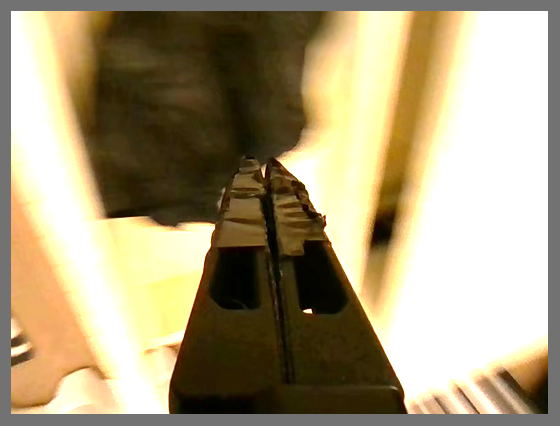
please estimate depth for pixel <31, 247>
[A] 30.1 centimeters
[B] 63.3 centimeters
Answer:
B
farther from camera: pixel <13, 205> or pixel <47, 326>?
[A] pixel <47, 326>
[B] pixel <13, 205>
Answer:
A
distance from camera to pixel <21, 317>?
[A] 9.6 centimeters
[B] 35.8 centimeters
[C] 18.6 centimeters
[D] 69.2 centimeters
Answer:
D
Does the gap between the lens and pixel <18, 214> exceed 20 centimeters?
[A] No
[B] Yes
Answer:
B
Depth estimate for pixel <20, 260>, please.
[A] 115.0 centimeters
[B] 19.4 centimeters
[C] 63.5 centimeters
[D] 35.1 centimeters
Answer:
C
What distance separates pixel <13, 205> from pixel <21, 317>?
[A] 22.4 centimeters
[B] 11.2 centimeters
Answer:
A
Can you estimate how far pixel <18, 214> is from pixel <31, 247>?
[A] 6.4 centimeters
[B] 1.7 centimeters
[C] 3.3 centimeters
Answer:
A
